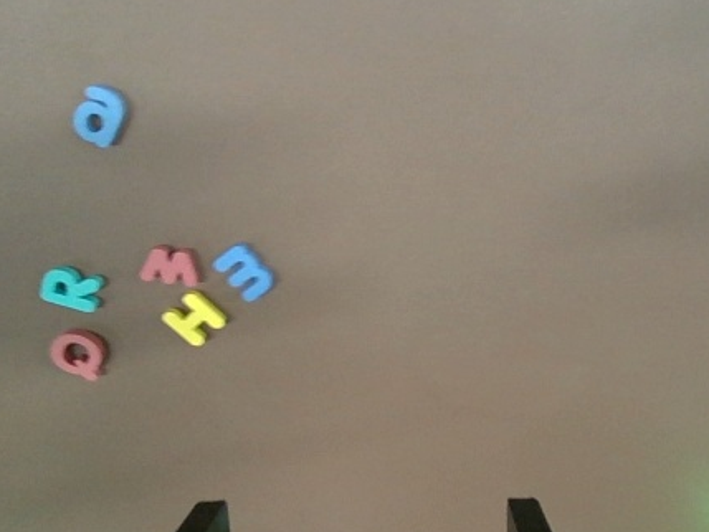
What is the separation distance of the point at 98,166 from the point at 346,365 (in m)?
0.210

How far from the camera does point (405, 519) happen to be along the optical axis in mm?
523

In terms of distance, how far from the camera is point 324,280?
439 mm

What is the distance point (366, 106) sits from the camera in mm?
395

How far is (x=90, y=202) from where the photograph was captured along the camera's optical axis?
1.371 feet

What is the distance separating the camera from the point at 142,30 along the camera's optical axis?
380mm

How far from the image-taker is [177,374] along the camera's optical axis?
467 mm

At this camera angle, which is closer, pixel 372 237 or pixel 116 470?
pixel 372 237

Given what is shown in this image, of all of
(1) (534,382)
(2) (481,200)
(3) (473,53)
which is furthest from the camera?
(1) (534,382)

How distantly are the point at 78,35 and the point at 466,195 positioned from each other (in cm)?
24.8

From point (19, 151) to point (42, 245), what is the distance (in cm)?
6.1

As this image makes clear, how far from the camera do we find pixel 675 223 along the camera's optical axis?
1.390 ft

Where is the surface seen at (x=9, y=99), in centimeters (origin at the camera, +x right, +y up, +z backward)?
(-20.1, 9.7, -39.4)

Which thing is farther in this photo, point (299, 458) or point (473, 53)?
point (299, 458)

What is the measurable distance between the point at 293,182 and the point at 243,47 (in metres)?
0.085

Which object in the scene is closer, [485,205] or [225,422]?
[485,205]

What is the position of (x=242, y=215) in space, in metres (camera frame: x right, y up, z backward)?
(-0.072, 0.032, -0.422)

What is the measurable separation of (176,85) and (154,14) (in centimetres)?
3.9

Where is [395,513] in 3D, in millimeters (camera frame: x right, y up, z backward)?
(34, -204, -520)

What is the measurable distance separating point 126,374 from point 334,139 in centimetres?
22.5

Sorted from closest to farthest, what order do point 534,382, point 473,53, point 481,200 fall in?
point 473,53 < point 481,200 < point 534,382

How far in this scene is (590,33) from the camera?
0.378m

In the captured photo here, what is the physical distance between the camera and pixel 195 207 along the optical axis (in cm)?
42.0
